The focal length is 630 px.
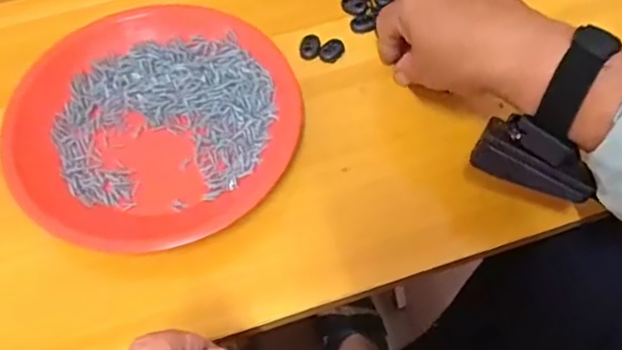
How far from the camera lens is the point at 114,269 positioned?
1.362 feet

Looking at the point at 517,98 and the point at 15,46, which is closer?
the point at 517,98

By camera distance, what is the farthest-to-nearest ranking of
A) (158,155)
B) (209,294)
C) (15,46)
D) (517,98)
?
(15,46), (158,155), (209,294), (517,98)

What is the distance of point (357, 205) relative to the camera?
1.386 ft

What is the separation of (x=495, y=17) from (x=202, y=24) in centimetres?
21.9

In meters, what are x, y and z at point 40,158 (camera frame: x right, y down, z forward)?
(-0.181, -0.011, 0.435)

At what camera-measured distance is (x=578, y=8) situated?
0.50 m

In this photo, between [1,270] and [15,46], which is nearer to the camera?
[1,270]

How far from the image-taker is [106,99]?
46.5 centimetres

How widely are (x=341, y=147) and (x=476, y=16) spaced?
131 millimetres

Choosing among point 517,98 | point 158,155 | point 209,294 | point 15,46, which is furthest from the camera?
point 15,46

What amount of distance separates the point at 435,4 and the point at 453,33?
23 mm

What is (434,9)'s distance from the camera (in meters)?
0.37

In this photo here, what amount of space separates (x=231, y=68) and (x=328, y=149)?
0.09 metres

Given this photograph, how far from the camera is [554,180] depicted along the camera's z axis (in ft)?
1.18

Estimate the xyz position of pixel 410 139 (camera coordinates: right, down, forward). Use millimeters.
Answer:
(70, -25, 443)

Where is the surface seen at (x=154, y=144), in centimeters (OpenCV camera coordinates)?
(-10.9, -2.2, 44.9)

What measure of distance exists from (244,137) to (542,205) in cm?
20.7

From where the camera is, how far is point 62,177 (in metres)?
0.43

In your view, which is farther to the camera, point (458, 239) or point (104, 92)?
point (104, 92)

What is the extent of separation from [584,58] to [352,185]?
167 mm

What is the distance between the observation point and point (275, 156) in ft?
1.40

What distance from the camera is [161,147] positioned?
1.468 ft
